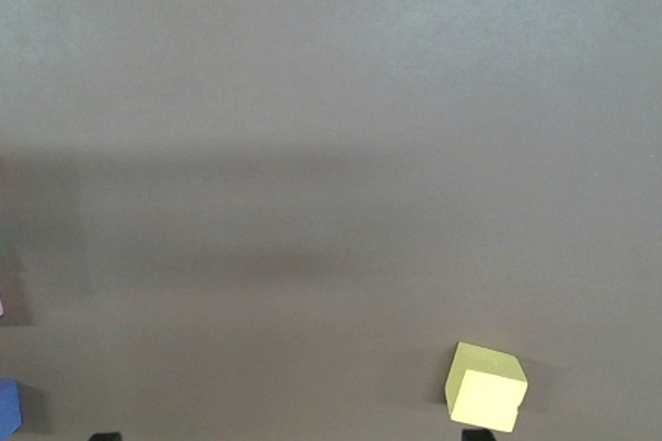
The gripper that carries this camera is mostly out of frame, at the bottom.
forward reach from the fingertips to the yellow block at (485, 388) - 37.9 cm
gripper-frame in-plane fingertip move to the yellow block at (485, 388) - 16.3 cm to the right and 13.8 cm down
